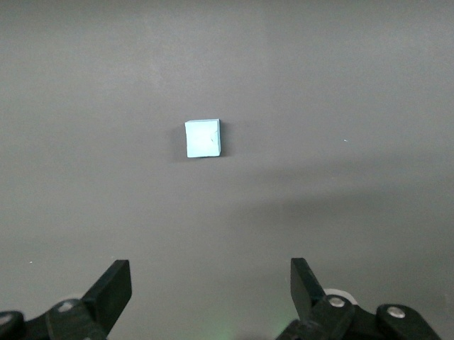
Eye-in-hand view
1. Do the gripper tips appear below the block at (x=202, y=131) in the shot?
Yes.
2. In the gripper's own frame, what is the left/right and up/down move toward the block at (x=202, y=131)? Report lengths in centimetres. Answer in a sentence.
Aligning the claw with the block at (x=202, y=131) in the tool frame takes 3.8 cm to the left and 10.7 cm up.
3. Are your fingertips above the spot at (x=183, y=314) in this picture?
Yes.
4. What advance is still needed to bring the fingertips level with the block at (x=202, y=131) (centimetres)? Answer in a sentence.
The gripper's remaining advance to be level with the block at (x=202, y=131) is 33.6 cm.
